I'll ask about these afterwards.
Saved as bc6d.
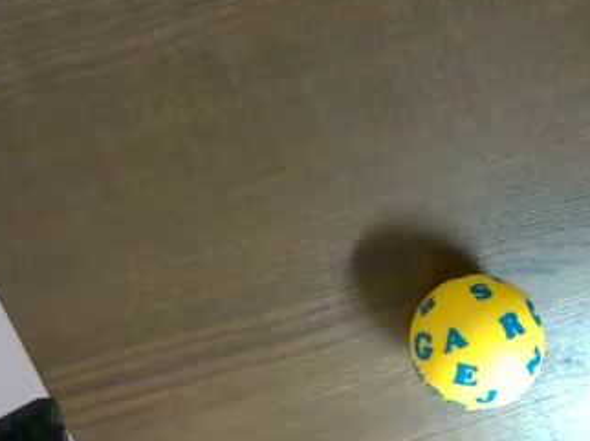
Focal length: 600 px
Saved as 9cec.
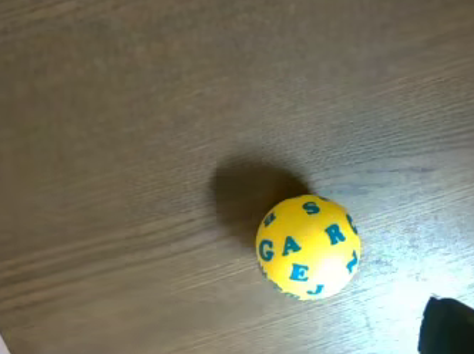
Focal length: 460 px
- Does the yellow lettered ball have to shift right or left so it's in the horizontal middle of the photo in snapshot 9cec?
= left
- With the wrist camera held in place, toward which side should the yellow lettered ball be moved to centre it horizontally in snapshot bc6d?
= left
